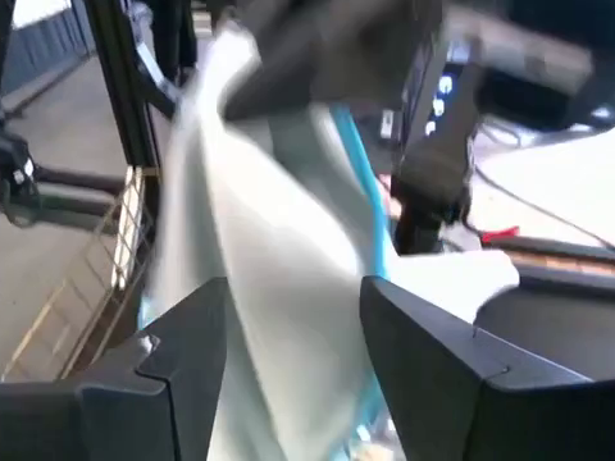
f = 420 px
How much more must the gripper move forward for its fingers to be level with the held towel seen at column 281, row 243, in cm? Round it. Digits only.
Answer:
1
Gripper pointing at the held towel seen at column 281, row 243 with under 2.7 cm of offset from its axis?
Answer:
yes
